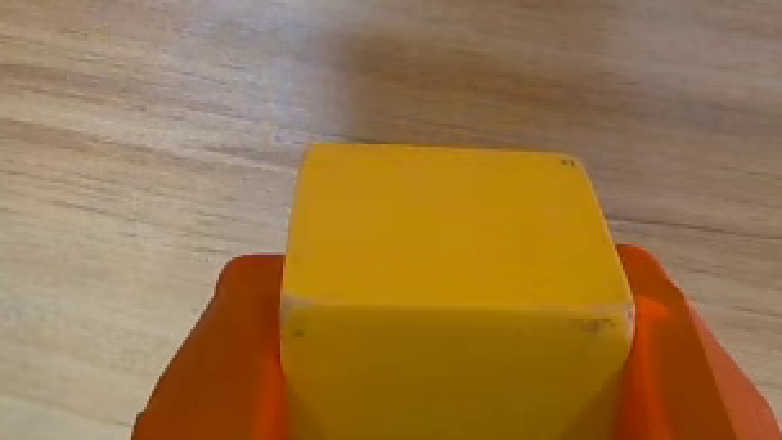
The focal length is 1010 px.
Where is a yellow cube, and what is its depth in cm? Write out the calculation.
Location: (456, 294)
Edge pixels: (280, 332), (629, 348)
Size in pixels = √((629 - 280)² + (348 - 332)²) = 349 px
Actual size ≈ 3.9 cm
Distance from the camera = focal length · actual size / size in pixels = 1010 · 3.9 / 349 = 11.3 cm
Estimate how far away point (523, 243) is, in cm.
12.3
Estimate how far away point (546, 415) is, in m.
0.119
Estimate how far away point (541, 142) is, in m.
0.186
